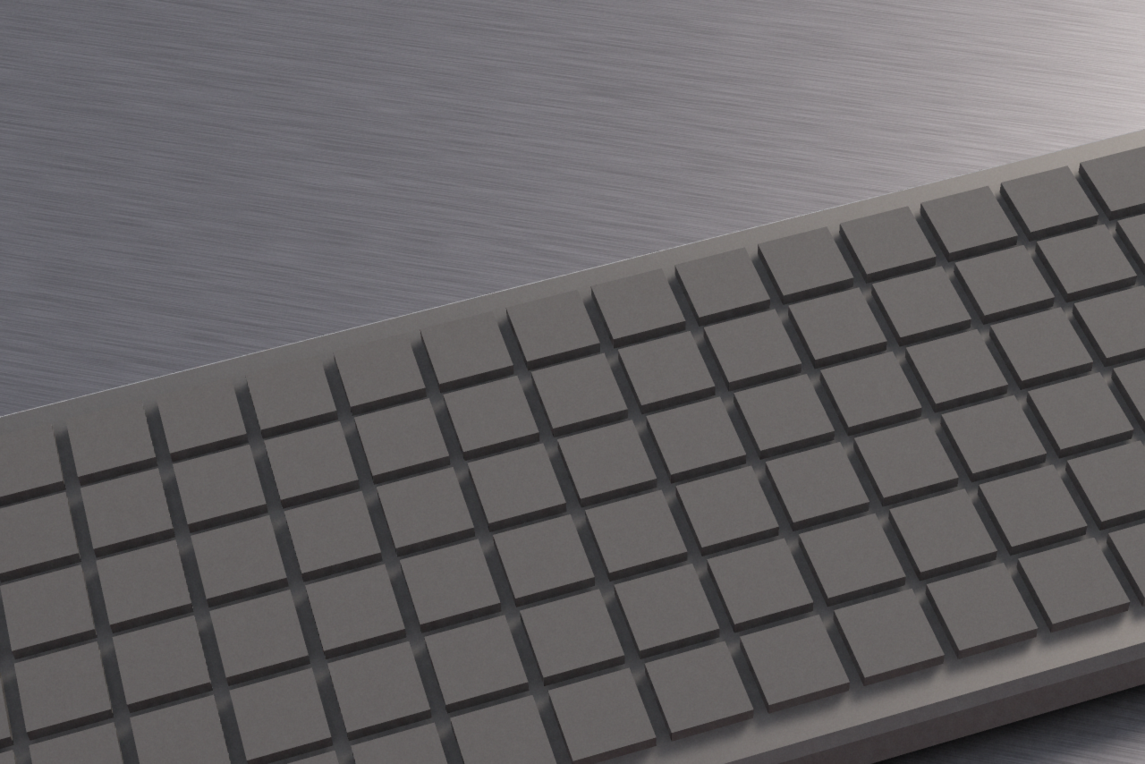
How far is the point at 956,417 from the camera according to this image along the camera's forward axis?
48.0cm

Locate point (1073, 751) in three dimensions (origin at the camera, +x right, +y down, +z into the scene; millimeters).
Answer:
(95, 70, 449)

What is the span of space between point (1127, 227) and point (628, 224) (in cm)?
11.2

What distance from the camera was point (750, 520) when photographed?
465mm

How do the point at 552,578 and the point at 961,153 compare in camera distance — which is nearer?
the point at 552,578

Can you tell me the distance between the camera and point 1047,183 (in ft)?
1.711

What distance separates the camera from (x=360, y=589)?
18.04 inches

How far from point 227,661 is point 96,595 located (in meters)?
0.034

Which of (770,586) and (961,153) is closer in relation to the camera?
(770,586)

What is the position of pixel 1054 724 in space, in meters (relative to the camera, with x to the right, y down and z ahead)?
(0.092, 0.066, 0.452)

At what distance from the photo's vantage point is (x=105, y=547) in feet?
1.534

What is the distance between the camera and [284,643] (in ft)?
1.479

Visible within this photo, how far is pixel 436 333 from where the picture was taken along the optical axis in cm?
50.0

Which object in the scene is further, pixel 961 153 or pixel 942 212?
pixel 961 153

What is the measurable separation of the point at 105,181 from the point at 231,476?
112 millimetres

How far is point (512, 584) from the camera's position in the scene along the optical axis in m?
0.458

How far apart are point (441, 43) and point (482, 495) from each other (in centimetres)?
15.5

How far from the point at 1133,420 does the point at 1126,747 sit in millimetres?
70

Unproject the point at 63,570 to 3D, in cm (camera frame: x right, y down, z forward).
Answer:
(-10.0, 3.7, 46.4)

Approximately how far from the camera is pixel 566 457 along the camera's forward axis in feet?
1.565

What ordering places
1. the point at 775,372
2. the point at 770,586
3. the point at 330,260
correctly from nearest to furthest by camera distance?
1. the point at 770,586
2. the point at 775,372
3. the point at 330,260

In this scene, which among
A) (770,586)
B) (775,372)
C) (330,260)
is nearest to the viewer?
(770,586)
